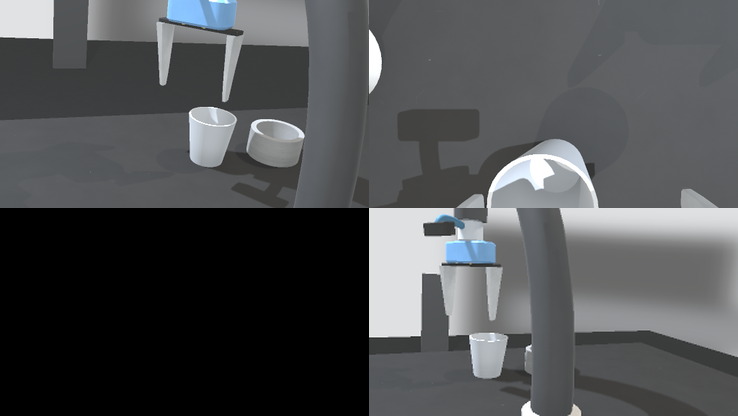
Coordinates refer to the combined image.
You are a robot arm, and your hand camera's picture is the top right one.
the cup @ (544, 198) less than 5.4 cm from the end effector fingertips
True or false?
False
